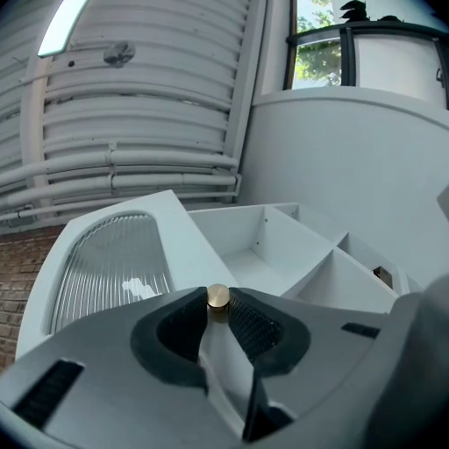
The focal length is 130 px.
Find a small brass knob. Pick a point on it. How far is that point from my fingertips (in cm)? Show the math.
Where the fingertips would meet: at (225, 283), depth ≈ 11.0 cm
Small brass knob: at (217, 295), depth ≈ 8.3 cm
Ahead = object depth − fingertip depth = 8.3 − 11.0 = -2.7 cm
Right of the fingertips ≈ -0.7 cm
Down from the fingertips ≈ -0.3 cm
Distance = √(ahead² + right² + down²) = √((-2.7)² + (-0.7)² + (-0.3)²) = 2.8 cm
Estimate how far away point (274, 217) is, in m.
0.533
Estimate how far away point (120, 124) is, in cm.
81.9
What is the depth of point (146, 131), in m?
0.952
